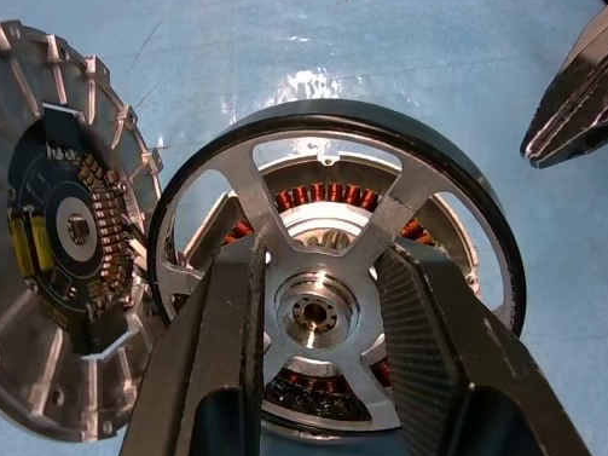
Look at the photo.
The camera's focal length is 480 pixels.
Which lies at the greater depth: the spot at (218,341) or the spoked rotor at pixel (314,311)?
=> the spoked rotor at pixel (314,311)
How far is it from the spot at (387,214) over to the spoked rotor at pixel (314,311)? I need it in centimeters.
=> 2.8 centimetres
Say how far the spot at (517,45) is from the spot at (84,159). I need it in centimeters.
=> 21.6 centimetres
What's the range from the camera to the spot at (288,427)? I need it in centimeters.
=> 13.9 centimetres
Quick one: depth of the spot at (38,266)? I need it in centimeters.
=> 9.3 centimetres
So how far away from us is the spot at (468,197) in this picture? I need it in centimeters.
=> 8.8 centimetres
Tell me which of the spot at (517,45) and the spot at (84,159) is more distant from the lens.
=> the spot at (517,45)
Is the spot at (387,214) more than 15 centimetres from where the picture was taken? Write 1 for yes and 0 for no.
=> 0
